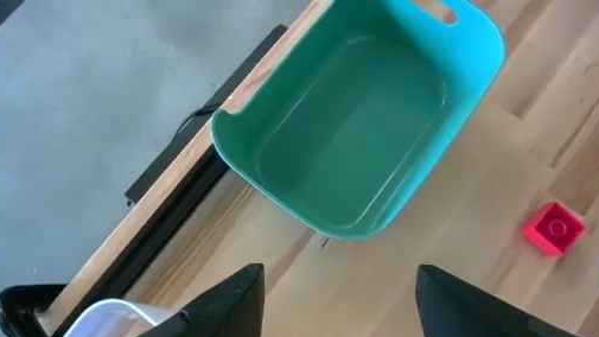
- Do you know how far the fingertips are from the teal bin at x=339, y=135 (millimeters)? Tell me briefly.
- Roughly 248 mm.
- Is the red block at x=553, y=229 on the gripper's right or left side? Answer in a sentence.
- Pretty sure it's right.
- In this picture, how far from the camera is the red block at x=553, y=229 (millimeters)? Tell me briefly.
- 312 mm.
